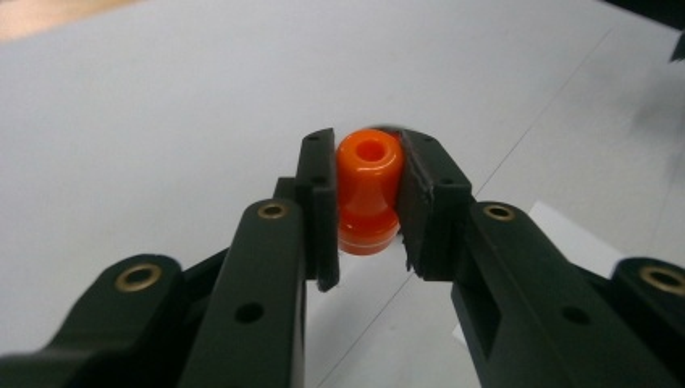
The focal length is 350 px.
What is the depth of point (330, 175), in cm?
8.6
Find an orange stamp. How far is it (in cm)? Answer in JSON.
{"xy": [369, 189], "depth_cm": 10.4}
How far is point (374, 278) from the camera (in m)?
0.166
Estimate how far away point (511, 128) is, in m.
0.244
